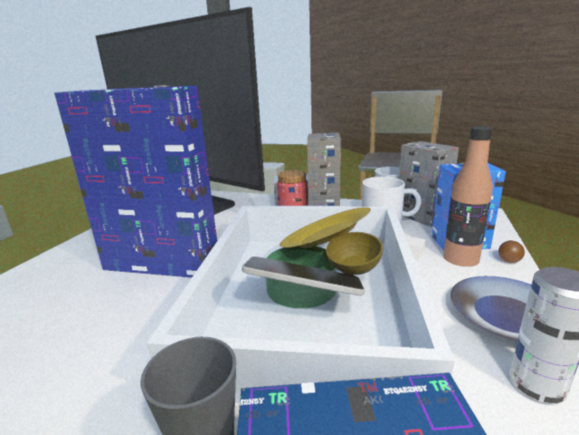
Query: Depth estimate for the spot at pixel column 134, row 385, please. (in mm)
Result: 413
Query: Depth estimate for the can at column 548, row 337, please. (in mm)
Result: 341
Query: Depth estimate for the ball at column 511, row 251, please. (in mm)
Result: 606
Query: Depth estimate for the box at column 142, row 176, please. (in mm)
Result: 569
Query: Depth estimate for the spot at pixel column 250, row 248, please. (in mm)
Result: 714
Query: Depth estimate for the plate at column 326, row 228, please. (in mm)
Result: 638
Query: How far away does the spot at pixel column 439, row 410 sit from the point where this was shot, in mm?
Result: 284
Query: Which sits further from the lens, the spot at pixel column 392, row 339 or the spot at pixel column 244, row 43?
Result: spot at pixel column 244, row 43
